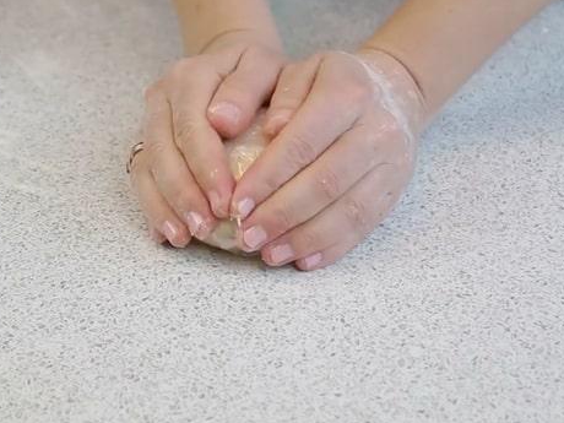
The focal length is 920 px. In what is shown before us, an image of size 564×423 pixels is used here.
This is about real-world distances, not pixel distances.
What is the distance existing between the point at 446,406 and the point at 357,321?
7 centimetres

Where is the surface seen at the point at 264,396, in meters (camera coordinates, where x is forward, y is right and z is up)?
(0.43, -0.01, -0.09)

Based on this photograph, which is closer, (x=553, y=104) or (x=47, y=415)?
(x=47, y=415)

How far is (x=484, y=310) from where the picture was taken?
48 centimetres

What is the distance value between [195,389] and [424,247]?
0.16 m

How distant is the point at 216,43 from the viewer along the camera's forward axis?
582mm

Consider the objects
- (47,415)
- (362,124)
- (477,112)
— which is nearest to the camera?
(47,415)

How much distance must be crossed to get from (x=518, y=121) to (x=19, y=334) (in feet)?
1.17

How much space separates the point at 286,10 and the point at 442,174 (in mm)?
253

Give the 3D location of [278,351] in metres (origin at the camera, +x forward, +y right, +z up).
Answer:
(0.45, 0.00, -0.07)

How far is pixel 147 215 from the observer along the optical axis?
0.51 m

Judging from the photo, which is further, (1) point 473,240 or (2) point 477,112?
(2) point 477,112

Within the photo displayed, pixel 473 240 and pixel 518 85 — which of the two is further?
pixel 518 85

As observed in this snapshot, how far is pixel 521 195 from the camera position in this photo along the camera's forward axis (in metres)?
0.56

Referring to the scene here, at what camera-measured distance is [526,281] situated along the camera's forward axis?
50 cm

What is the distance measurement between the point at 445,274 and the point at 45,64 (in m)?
0.36

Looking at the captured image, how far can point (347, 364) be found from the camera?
0.45m

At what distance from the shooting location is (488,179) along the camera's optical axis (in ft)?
1.88

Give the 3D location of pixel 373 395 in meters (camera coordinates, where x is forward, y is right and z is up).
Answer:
(0.43, 0.04, -0.09)

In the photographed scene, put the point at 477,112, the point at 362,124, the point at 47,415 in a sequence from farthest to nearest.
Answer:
the point at 477,112
the point at 362,124
the point at 47,415

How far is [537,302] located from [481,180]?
11cm

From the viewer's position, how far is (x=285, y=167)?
0.48m

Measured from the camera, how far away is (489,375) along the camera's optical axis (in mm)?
446
